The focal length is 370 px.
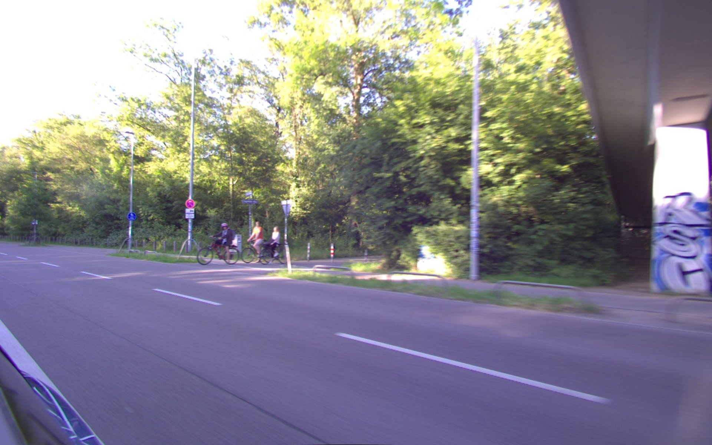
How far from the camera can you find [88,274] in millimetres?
11911

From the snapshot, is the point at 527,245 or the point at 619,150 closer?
the point at 527,245

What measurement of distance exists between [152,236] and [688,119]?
30720mm

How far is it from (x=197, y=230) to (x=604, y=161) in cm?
2851

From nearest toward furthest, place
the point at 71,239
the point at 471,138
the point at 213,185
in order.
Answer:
the point at 471,138 → the point at 213,185 → the point at 71,239

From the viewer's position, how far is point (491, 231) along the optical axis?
11.9 m

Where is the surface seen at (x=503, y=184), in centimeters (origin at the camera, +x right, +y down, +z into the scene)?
(521, -122, 1260)

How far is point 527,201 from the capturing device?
39.3 feet

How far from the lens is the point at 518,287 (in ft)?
29.7

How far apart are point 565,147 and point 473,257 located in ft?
29.3

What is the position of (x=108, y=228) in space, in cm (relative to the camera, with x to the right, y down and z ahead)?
(-2194, 62, 3353)

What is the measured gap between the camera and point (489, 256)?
454 inches

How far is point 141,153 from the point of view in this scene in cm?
4913

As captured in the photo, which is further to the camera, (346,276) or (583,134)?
(583,134)

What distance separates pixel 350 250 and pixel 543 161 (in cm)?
1391

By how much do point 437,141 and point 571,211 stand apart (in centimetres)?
476

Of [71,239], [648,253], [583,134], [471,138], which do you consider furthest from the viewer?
[71,239]

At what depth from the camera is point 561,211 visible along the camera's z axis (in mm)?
11799

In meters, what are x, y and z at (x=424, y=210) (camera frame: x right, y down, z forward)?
(2.53, -0.36, 12.73)

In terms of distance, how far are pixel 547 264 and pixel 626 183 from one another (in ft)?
37.6

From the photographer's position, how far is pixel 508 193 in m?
11.9

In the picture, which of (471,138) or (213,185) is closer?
(471,138)

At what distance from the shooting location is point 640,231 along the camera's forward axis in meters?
28.6
